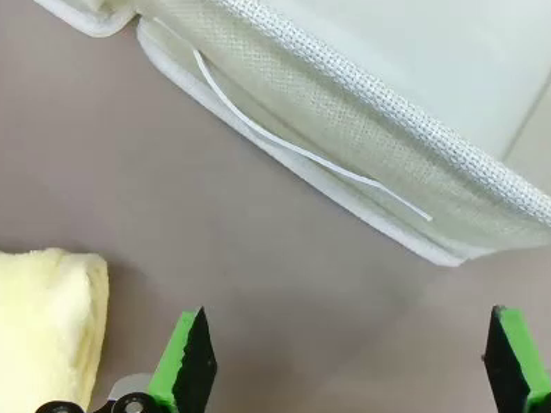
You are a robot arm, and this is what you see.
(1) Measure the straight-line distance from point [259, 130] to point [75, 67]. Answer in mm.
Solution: 119
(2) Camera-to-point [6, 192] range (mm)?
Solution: 253
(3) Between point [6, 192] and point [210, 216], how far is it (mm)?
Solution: 118
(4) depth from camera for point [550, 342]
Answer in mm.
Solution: 246
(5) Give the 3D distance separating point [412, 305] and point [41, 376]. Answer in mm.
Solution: 178
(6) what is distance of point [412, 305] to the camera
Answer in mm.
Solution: 248
